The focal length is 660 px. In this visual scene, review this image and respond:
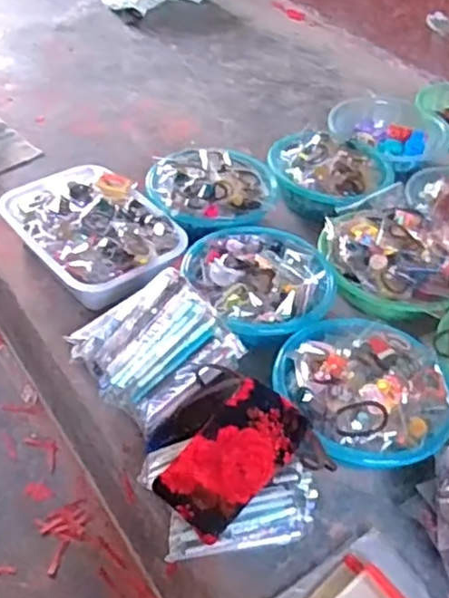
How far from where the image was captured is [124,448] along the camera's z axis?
85.2 cm

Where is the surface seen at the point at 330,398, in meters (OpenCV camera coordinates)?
(0.131, 0.124, 0.829)

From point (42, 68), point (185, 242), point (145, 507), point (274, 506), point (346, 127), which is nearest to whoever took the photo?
point (274, 506)

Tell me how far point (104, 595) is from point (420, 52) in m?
1.562

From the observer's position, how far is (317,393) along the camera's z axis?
83.2cm

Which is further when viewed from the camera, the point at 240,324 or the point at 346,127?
the point at 346,127

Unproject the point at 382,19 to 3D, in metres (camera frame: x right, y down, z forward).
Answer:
(0.433, -0.771, 1.858)

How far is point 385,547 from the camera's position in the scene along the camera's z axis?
768 millimetres

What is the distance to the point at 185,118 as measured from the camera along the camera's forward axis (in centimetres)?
147.2

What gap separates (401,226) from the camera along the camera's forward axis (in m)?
1.028

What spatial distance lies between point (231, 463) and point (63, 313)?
405mm

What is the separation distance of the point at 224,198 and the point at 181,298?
305 mm

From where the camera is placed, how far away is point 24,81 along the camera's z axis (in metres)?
1.547

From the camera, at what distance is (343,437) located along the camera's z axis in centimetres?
79.1

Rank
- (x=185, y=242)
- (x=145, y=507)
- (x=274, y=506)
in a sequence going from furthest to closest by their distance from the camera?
1. (x=185, y=242)
2. (x=145, y=507)
3. (x=274, y=506)

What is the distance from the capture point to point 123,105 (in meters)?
1.500

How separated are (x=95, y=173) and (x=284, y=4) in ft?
4.031

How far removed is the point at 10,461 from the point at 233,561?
0.428m

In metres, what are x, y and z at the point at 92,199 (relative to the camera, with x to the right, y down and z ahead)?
(-0.213, -0.161, 1.067)

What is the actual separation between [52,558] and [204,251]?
19.38 inches

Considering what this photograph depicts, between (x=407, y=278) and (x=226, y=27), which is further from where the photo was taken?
(x=226, y=27)

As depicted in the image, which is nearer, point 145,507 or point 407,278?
point 145,507

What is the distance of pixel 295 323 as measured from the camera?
0.933m
